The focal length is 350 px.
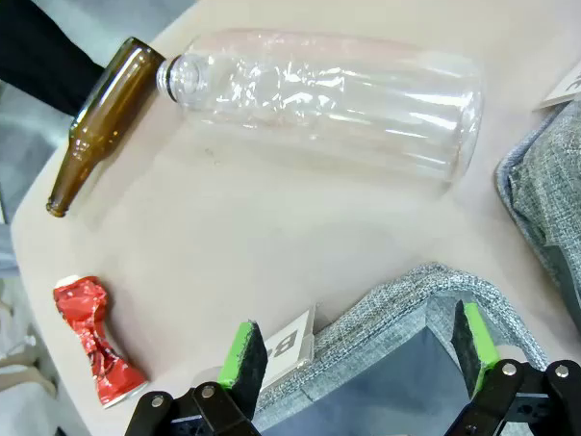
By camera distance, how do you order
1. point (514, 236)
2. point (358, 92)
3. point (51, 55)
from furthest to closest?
point (51, 55) → point (514, 236) → point (358, 92)

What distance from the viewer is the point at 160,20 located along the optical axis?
57.81 inches

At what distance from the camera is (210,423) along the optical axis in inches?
3.15

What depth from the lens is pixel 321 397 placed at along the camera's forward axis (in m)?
0.228

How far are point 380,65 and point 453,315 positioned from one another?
0.508ft

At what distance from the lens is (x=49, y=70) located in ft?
2.682

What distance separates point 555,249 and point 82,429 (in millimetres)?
1956

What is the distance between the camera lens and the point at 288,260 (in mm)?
253

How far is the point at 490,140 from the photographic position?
0.721 ft

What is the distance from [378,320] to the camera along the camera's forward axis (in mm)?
156

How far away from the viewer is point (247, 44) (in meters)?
0.203

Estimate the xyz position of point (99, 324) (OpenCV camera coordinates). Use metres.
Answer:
(-0.169, 0.093, 0.267)

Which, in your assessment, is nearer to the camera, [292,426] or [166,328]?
[292,426]

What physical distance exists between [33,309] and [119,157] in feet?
0.760

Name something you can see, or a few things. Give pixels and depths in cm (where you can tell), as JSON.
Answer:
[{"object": "large clear plastic bottle", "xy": [323, 101]}, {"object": "crushed red can", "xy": [94, 340], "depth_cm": 25.1}, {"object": "brown glass bottle", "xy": [101, 121]}]

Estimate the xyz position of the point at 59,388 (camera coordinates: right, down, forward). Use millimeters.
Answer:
(-1207, 874, 1374)

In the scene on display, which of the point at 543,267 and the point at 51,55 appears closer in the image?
the point at 543,267

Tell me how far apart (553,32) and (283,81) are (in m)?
0.245
